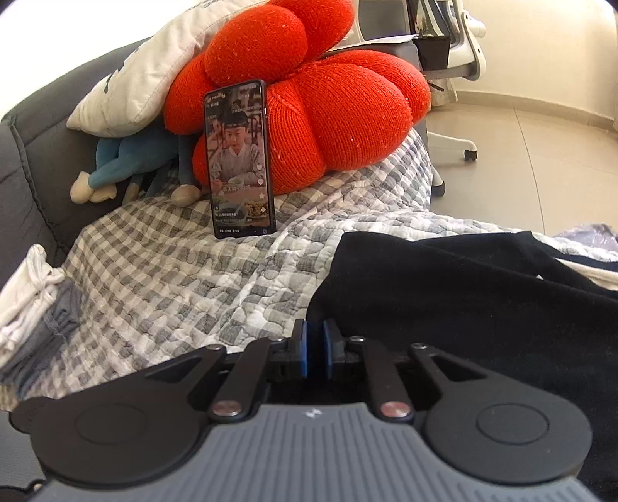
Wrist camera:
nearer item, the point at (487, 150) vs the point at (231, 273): The point at (231, 273)
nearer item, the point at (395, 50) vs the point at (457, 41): The point at (395, 50)
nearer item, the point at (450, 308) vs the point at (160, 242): The point at (450, 308)
